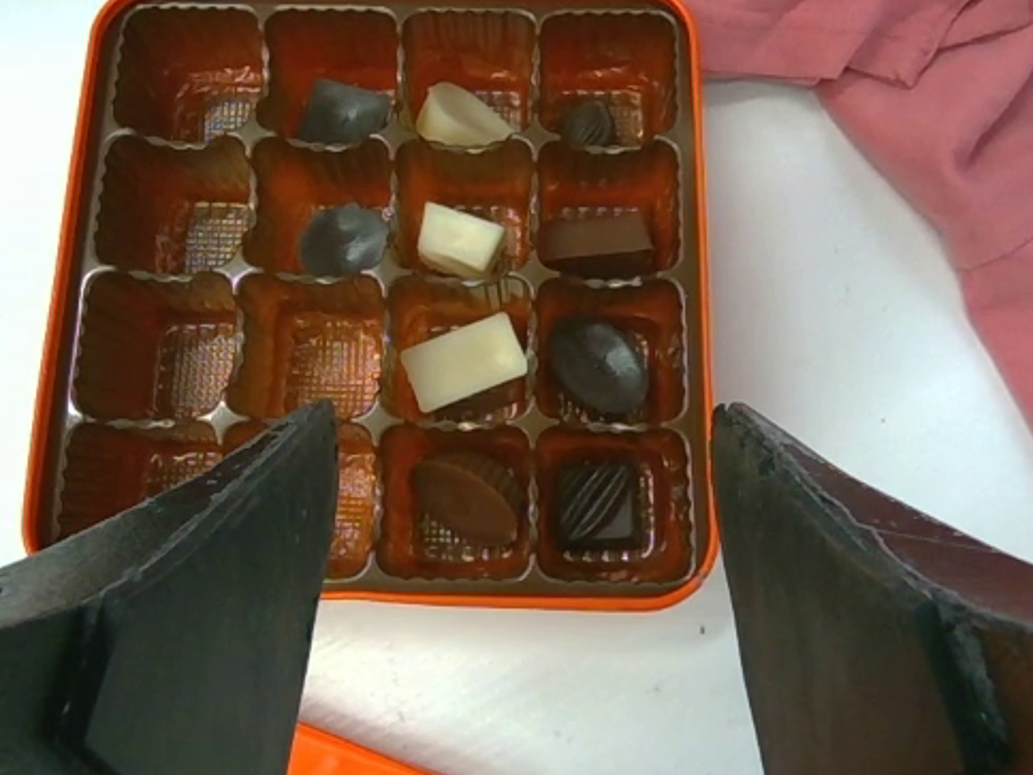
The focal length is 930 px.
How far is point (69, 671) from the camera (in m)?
0.06
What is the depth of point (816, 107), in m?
0.33
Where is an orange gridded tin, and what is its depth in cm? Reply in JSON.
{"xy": [199, 340], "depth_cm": 29.1}
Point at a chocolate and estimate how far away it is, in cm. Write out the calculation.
Location: (594, 357)
Endpoints: (559, 325), (640, 407)
Apparent size = √((640 - 559)² + (407 - 325)²) = 115 px
Real size ≈ 3.5 cm
Distance from the camera = focal length × real size / apparent size = 930 × 3.5 / 115 = 28.3 cm
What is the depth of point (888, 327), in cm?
31.3
